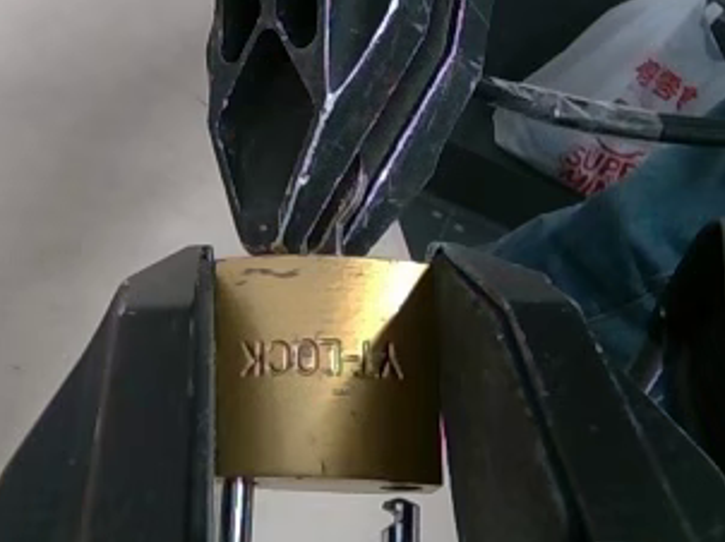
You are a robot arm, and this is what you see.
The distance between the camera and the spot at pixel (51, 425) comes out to 7.1cm.
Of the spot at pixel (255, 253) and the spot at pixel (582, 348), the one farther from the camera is the spot at pixel (255, 253).
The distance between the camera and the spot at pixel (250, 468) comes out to 9.9cm.
